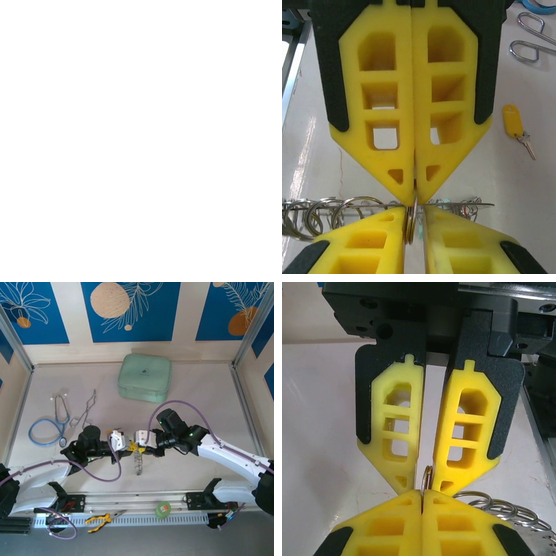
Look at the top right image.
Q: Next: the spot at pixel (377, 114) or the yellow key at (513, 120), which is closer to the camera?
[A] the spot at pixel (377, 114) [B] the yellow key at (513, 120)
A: A
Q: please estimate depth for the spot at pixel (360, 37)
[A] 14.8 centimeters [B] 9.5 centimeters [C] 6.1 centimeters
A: C
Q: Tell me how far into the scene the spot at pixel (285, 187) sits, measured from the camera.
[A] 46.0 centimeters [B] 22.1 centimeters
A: B
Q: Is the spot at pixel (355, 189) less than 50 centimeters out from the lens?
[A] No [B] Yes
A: B
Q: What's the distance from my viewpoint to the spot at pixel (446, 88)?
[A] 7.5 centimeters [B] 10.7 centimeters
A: A
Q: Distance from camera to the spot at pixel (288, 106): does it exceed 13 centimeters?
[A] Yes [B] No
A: A
